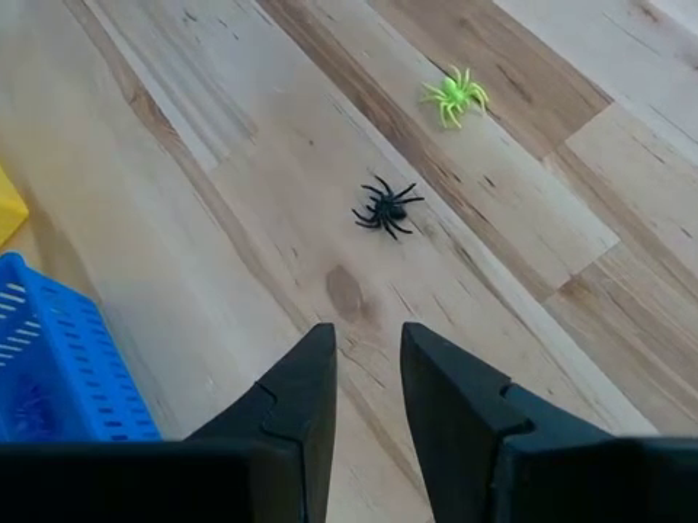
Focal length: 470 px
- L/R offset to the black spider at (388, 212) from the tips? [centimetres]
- right 1.9 centimetres
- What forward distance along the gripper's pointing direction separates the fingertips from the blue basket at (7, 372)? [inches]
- 5.5 inches
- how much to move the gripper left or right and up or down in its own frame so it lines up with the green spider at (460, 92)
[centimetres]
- right 5.5 centimetres and up 5.2 centimetres
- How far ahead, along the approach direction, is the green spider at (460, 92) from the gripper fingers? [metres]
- 0.155 metres
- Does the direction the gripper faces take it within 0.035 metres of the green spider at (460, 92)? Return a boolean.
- false
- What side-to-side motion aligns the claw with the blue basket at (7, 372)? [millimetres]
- left 201 millimetres
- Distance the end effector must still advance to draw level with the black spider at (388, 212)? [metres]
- 0.132 metres
